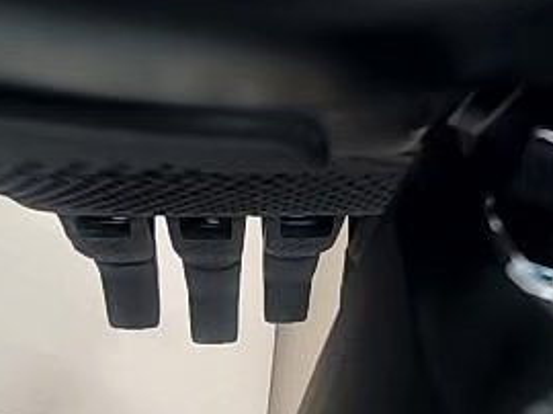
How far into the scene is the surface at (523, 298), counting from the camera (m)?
0.065

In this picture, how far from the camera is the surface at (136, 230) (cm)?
13.0

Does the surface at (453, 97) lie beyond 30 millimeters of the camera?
yes

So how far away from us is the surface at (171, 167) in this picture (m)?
0.081

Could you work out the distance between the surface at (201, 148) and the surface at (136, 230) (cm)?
6.3

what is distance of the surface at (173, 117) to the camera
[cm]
6.8

